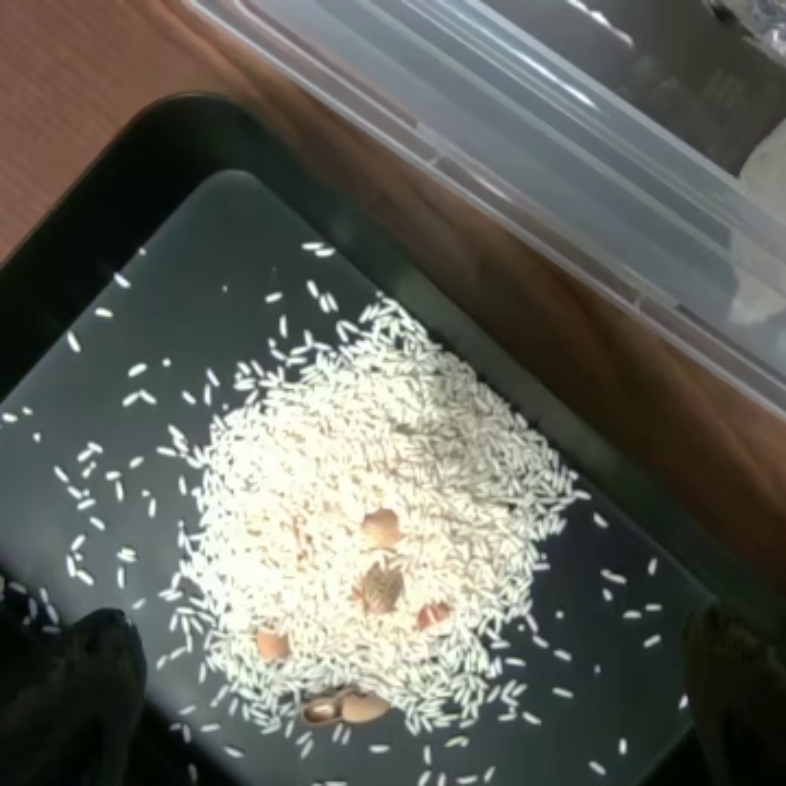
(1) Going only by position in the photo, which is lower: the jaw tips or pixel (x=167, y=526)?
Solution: the jaw tips
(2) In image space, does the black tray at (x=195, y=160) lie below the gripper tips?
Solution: no
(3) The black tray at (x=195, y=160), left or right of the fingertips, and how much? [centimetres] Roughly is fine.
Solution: left: 7
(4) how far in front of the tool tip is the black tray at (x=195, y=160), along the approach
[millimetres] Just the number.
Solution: 170
